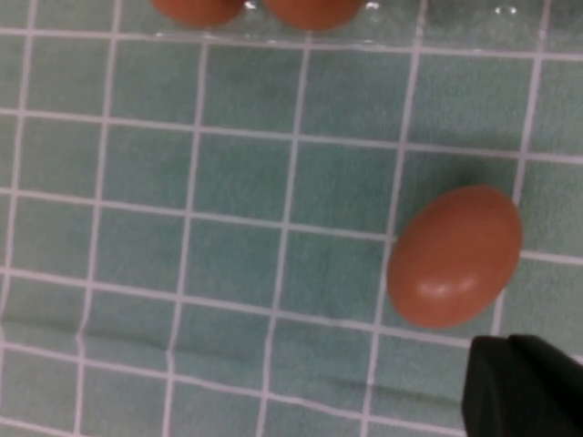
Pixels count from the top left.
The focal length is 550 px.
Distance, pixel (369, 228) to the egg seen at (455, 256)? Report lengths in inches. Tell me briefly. roughly 2.2 in
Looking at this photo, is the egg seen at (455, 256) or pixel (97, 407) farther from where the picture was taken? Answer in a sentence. It's pixel (97, 407).
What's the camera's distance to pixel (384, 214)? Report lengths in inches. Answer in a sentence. The camera is 10.3 in from pixel (384, 214).
